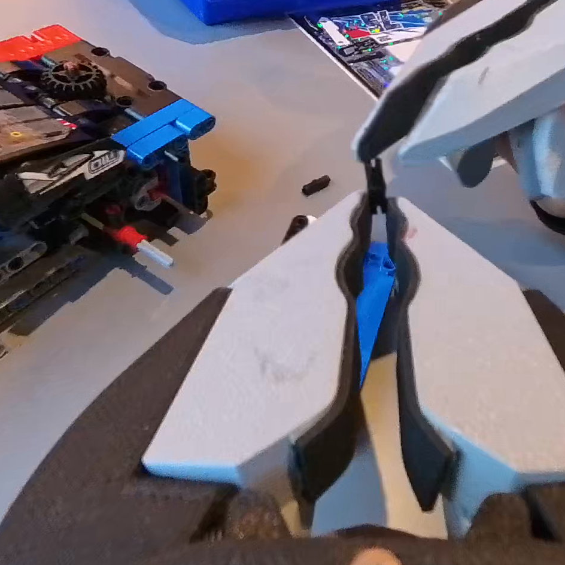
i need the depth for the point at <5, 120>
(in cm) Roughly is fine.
~17 centimeters.
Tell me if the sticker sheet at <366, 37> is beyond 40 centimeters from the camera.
No.
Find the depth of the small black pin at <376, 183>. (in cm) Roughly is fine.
~13 centimeters.
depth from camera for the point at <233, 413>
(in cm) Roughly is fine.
~8 centimeters.
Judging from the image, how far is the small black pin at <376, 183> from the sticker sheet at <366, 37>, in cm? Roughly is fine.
~26 centimeters.
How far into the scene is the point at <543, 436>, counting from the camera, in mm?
~64 millimeters.
